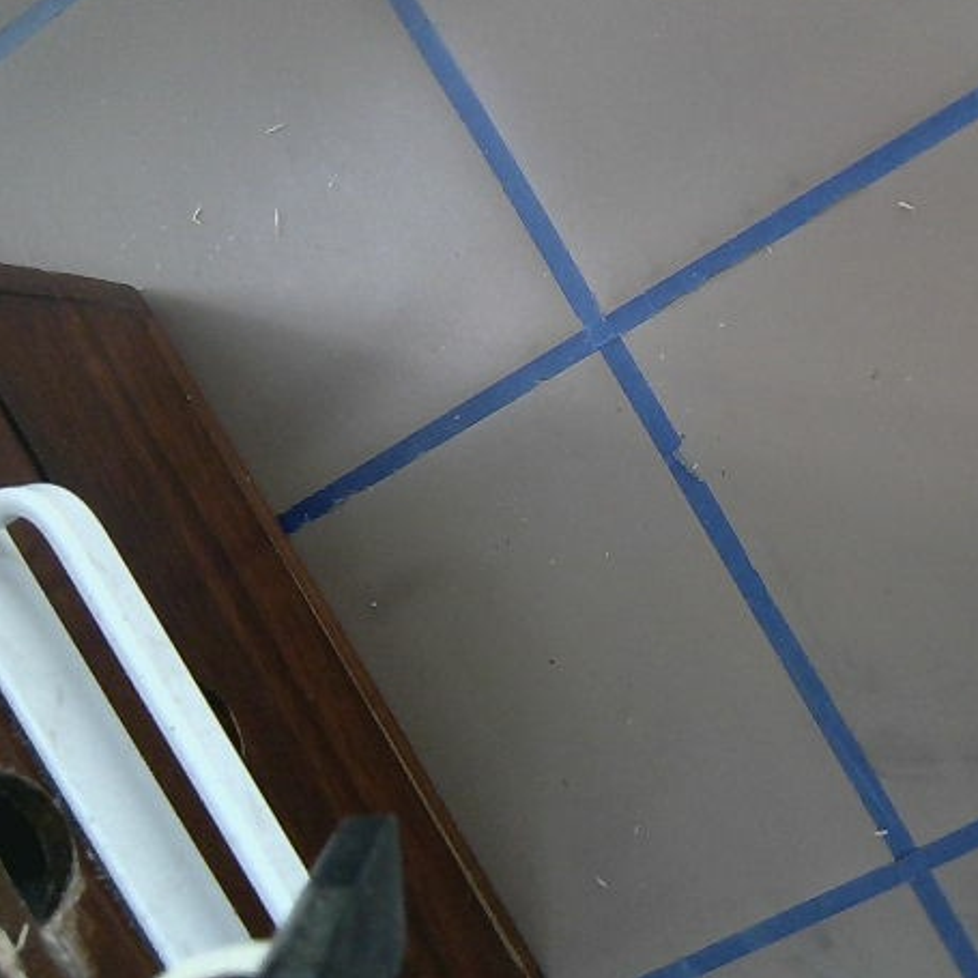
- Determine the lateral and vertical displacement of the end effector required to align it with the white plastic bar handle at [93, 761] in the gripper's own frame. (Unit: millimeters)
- It's 152 millimeters to the left and 29 millimeters down in the gripper's frame.
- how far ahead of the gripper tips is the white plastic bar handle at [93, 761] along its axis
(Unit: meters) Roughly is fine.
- Roughly 0.10 meters ahead of the tips.
